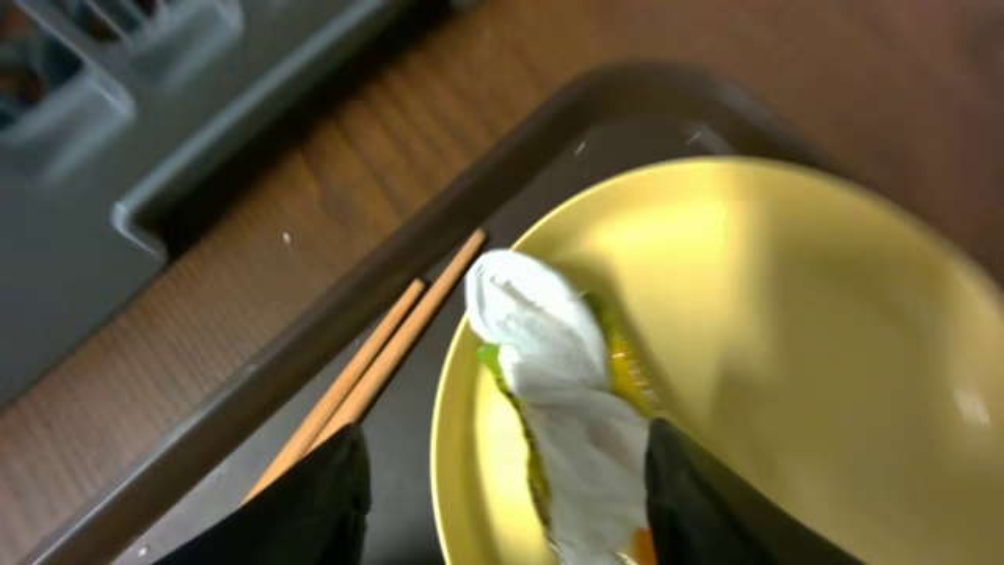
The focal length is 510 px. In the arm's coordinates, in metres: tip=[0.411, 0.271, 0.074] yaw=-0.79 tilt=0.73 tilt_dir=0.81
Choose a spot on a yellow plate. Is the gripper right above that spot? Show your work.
Yellow plate: pixel (810, 313)
Going straight down, the gripper lands at: (502, 454)
Error right in the picture ≈ 0.107 m
Error up in the picture ≈ 0.047 m
Picture right, in the arm's axes = (cos(yaw), sin(yaw)) = (cos(-0.79), sin(-0.79)) = (0.704, -0.710)
Picture up, in the arm's axes = (-sin(yaw), cos(yaw)) = (0.710, 0.704)
Move = error right × picture right + error up × picture up = 0.107 × (0.704, -0.710) + 0.047 × (0.710, 0.704) = (0.109, -0.043) m
Goal = tip + move = (0.411, 0.271) + (0.109, -0.043) = (0.520, 0.228) m
Length of the move = √(0.109² + (-0.043)²) = 0.117 m
Lined up (within 0.02 m)? 0.117 ≥ 0.02, so no
